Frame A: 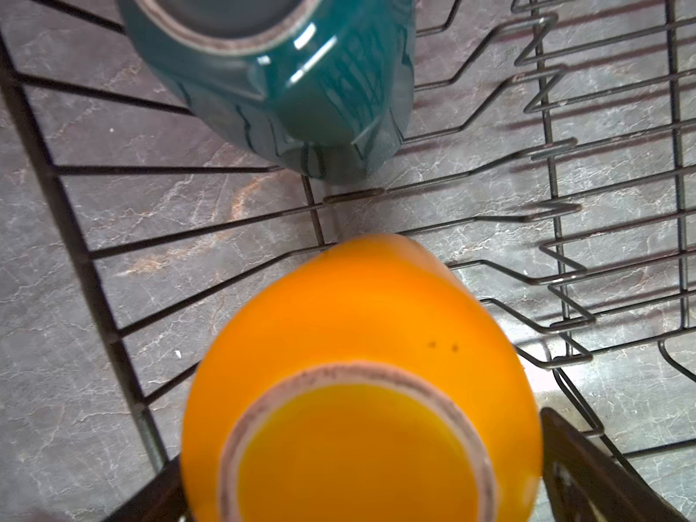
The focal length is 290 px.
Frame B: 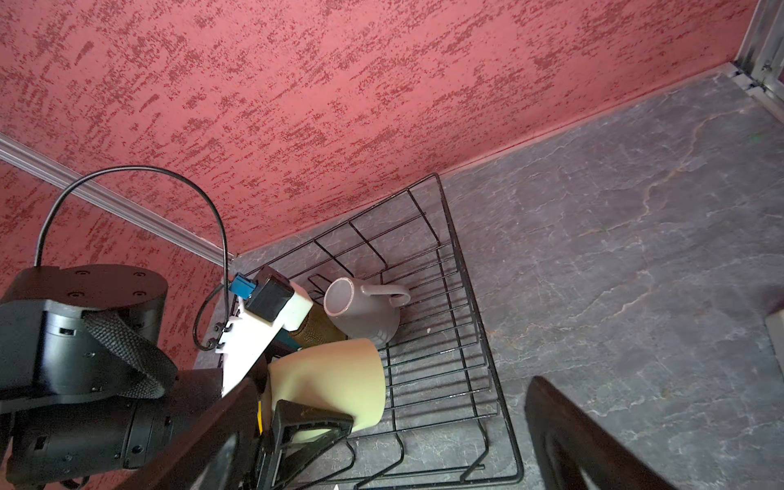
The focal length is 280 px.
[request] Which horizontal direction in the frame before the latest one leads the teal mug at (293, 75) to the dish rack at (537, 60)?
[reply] right
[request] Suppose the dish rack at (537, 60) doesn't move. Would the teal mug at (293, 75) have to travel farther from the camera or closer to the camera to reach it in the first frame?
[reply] farther
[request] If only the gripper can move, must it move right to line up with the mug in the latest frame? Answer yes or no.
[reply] No.
